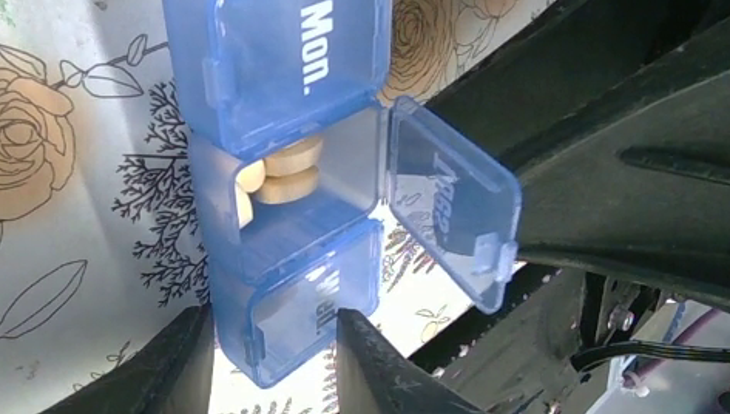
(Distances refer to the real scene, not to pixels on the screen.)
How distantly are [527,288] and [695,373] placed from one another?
1.163 feet

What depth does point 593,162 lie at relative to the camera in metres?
0.126

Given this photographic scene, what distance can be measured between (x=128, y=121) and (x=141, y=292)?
3.7 centimetres

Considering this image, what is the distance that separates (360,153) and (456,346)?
13.2 cm

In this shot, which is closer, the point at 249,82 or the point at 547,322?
the point at 249,82

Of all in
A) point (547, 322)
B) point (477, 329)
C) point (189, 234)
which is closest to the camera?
point (189, 234)

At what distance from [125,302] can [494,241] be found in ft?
0.243

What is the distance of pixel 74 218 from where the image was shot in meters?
0.118

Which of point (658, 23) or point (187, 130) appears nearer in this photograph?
point (187, 130)

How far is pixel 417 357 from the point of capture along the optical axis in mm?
232

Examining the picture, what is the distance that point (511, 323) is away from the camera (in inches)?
10.67

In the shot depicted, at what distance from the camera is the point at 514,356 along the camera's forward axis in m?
0.283

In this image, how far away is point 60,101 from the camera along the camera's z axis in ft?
0.360

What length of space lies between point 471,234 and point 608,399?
1.050ft

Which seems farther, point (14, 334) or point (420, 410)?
point (14, 334)

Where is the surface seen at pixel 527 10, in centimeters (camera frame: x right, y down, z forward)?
(4.8, -6.0, 21.3)

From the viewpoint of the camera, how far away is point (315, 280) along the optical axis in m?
0.136

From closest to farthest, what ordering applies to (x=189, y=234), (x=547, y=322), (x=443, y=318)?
(x=189, y=234)
(x=443, y=318)
(x=547, y=322)

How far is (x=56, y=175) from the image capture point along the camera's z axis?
0.371 ft

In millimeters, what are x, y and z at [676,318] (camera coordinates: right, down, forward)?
(200, 73, 453)

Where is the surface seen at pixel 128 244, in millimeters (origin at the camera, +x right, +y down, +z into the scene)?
(-48, 8, 128)

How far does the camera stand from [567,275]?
0.970ft
